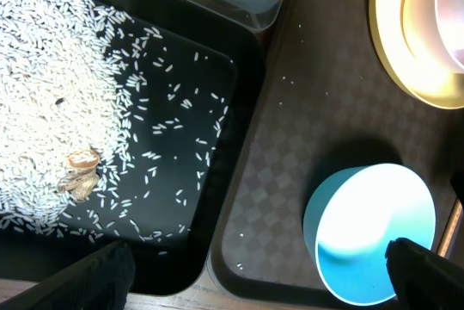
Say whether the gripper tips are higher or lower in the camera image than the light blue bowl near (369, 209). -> Lower.
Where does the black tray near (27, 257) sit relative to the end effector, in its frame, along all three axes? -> 153 millimetres left, 70 millimetres down and 65 millimetres forward.
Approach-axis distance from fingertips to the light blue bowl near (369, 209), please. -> Around 151 millimetres.
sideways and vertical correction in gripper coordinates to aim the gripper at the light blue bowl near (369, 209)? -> 110 millimetres right and 95 millimetres down.
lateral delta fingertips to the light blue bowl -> 110 millimetres right.
